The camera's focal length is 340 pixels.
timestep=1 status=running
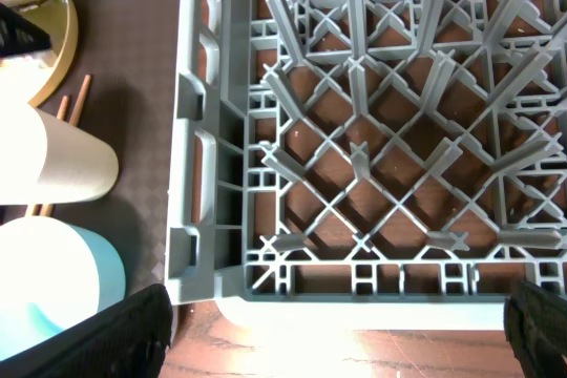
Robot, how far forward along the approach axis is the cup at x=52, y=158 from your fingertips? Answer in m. approx. 0.149 m
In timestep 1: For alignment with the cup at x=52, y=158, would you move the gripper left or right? left
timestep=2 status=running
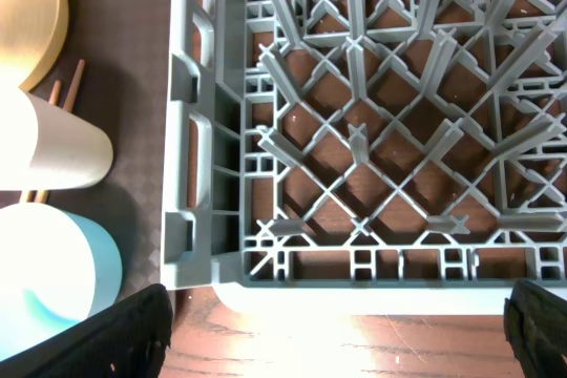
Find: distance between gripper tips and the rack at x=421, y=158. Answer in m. approx. 0.202 m
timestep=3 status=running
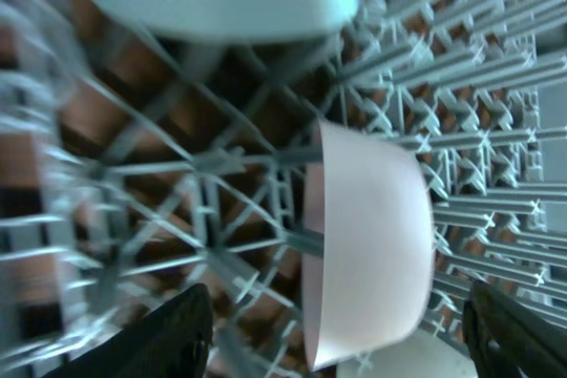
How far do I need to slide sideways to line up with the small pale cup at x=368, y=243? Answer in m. 0.014 m right
